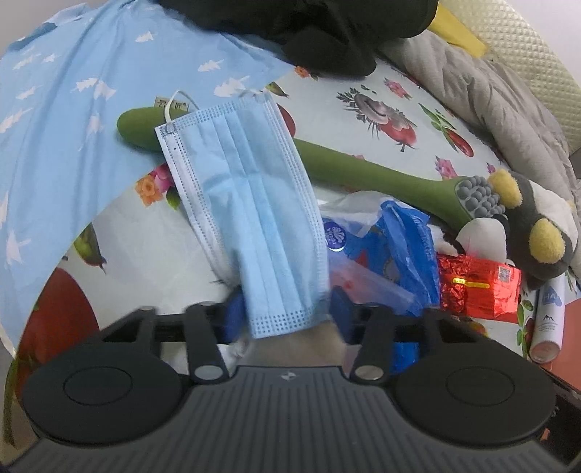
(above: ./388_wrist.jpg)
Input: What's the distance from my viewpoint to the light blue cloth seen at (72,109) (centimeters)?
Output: It's roughly 17.9 centimeters from the lens.
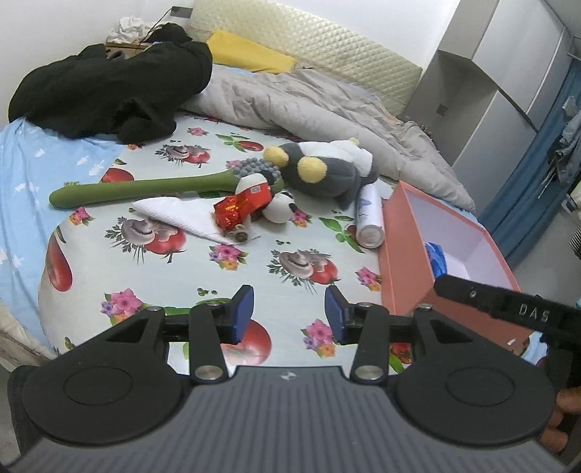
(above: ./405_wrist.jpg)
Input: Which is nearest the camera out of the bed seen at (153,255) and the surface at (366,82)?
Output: It looks like the bed seen at (153,255) is nearer.
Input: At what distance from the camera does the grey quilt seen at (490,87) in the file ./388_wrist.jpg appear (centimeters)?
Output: 40.0 centimeters or so.
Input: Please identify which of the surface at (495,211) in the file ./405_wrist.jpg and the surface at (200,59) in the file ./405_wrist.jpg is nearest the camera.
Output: That would be the surface at (200,59) in the file ./405_wrist.jpg.
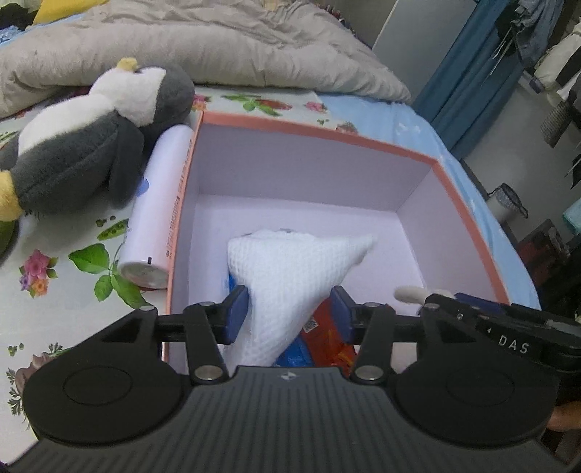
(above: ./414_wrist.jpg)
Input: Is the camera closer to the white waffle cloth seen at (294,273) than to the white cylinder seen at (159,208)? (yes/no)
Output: yes
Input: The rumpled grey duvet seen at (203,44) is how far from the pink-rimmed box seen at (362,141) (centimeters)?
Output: I get 36.0 centimeters.
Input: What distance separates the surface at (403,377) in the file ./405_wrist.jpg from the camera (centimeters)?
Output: Depth: 5.5 centimeters.
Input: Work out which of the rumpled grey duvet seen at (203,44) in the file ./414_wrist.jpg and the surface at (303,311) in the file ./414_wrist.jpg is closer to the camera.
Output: the surface at (303,311) in the file ./414_wrist.jpg
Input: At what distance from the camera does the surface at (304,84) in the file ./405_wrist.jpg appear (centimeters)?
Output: Somewhere near 113.2 centimeters.
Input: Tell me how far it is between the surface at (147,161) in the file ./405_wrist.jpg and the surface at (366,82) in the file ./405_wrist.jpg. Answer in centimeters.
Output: I'd say 186.2 centimeters.
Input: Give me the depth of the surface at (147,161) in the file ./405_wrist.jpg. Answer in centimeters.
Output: It's about 48.7 centimeters away.
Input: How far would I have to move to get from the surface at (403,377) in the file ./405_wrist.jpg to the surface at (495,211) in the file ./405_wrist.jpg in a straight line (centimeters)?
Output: The distance is about 280.1 centimeters.
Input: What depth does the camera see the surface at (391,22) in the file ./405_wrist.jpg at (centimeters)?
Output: It's about 155.9 centimeters away.
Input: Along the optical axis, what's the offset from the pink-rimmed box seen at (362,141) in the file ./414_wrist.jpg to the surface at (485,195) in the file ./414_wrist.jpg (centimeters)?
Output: Close to 143.1 centimeters.
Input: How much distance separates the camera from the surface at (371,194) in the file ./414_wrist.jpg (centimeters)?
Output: It's about 35.7 centimeters away.
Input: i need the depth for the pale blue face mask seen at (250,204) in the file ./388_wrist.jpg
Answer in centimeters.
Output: The depth is 17.3 centimeters.
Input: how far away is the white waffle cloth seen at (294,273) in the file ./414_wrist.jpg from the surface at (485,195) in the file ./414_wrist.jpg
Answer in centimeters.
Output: Approximately 219.9 centimeters.
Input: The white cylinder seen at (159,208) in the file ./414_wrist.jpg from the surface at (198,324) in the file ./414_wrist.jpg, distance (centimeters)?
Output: Around 18.3 centimeters.
